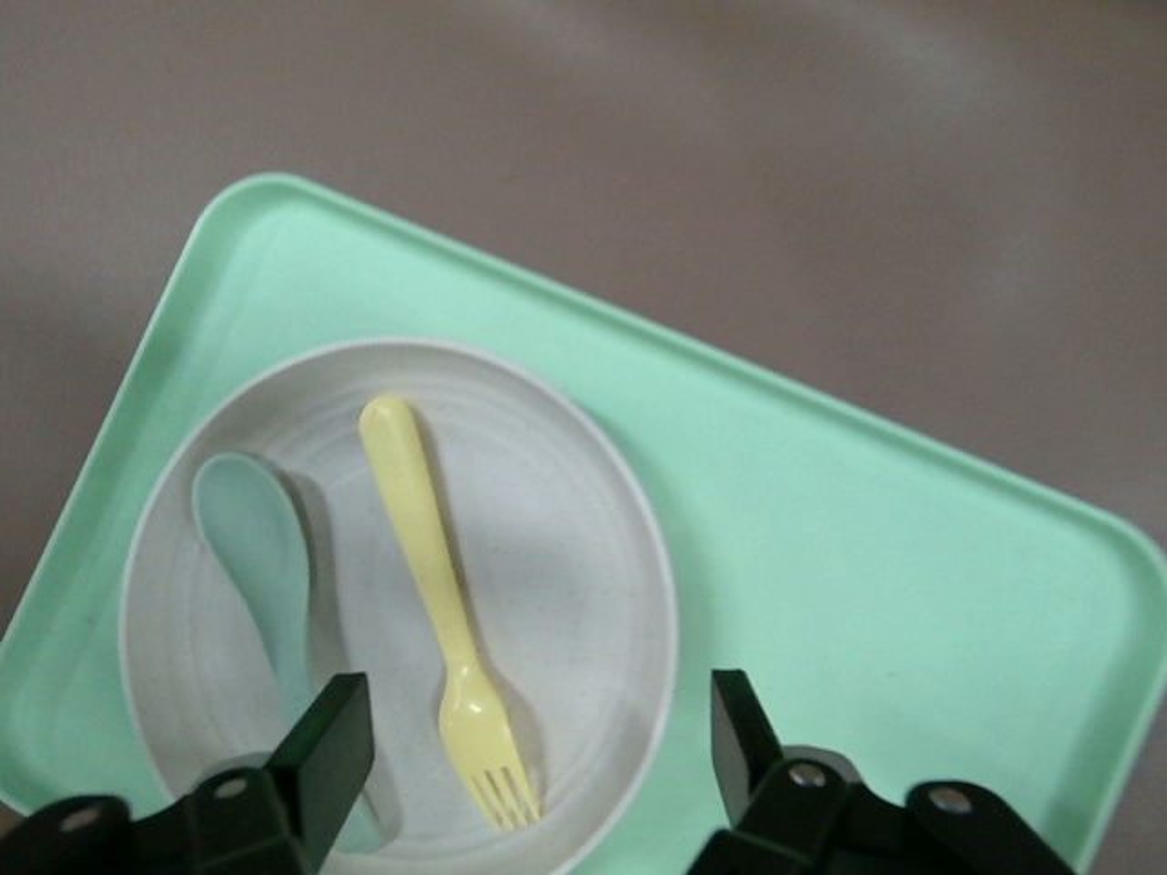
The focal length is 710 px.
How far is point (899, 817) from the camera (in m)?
0.106
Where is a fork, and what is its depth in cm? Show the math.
Location: (471, 715)
Edge pixels: (371, 401), (507, 828)
Size in pixels = √((507 - 371)² + (828 - 401)²) = 448 px
Real size ≈ 15.7 cm
Depth = focal length · real size / size in pixels = 710 · 15.7 / 448 = 24.9 cm
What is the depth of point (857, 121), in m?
0.258
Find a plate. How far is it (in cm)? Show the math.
Location: (553, 533)
Edge pixels: (121, 606), (675, 606)
Size in pixels = 675 - 121 = 554 px
Real size ≈ 19.6 cm
Depth = focal length · real size / size in pixels = 710 · 19.6 / 554 = 25.1 cm
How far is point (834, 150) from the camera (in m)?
0.259
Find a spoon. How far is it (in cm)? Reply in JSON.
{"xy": [245, 511], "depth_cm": 24.9}
